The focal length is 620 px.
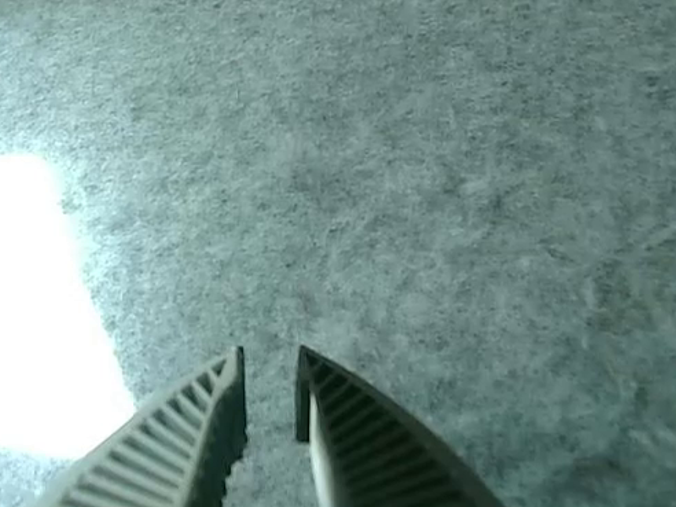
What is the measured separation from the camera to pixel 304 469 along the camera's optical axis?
6.69 inches

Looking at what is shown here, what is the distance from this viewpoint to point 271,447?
175 millimetres

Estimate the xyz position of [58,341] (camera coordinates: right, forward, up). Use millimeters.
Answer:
(-94, 204, -30)

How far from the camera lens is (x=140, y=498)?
0.085 metres

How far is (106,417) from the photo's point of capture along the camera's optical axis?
18.7 cm

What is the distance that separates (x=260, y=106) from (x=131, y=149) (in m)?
0.055

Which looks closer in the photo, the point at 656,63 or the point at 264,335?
the point at 264,335

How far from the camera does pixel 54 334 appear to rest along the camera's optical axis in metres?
0.206

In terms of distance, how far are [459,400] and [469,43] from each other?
0.459 feet

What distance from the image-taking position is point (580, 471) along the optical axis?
15.9cm

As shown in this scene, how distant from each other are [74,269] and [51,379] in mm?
42

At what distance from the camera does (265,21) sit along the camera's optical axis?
0.888 ft

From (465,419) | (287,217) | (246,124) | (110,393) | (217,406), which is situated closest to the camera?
(217,406)

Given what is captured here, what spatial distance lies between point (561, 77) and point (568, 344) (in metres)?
0.101

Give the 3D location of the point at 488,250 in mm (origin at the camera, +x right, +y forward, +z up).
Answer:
(46, 195, 1)

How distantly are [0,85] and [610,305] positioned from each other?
0.889 feet

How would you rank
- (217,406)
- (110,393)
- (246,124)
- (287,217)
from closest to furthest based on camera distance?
(217,406) → (110,393) → (287,217) → (246,124)

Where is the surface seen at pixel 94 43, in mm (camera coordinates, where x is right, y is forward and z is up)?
(-114, 286, 98)

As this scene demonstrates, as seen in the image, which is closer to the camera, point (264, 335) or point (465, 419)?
point (465, 419)

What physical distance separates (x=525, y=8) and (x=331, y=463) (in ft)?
0.683

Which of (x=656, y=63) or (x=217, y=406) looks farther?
(x=656, y=63)

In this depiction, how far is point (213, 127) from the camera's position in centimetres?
24.3

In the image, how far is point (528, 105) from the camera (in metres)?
0.221
